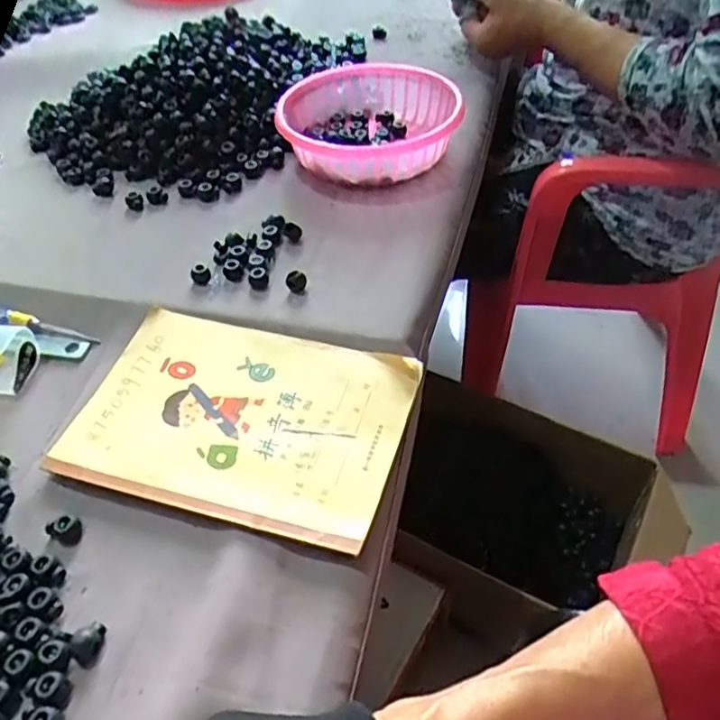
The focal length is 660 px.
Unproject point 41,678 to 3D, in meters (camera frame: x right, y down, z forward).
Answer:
(-0.158, 0.158, 0.326)

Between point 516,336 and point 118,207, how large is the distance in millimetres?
688

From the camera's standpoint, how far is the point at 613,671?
285 millimetres

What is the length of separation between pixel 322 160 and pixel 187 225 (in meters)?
0.132

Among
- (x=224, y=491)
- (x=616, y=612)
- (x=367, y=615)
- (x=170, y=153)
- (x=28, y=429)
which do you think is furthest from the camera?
(x=170, y=153)

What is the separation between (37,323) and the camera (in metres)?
0.511

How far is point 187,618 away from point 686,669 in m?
0.242

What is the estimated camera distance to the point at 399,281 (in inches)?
19.99

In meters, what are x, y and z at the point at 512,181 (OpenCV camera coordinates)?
(0.178, -0.208, 0.770)

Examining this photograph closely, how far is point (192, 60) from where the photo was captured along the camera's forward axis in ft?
2.191

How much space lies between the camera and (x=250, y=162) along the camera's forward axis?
0.632 metres

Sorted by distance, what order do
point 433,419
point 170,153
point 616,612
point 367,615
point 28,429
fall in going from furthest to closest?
point 433,419, point 170,153, point 28,429, point 367,615, point 616,612

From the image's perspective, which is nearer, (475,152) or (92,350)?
(92,350)

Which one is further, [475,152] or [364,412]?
[475,152]

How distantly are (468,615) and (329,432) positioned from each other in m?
0.448

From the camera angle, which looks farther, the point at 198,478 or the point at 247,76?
the point at 247,76

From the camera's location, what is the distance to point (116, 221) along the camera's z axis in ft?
1.969

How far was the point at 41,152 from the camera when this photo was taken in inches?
26.73

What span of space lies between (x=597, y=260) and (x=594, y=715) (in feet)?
1.882

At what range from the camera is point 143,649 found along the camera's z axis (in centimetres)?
34.0

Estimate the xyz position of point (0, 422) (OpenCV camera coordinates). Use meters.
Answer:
(-0.249, 0.043, 0.456)

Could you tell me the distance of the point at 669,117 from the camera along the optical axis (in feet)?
1.959

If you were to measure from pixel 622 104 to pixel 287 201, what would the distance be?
35.0 centimetres
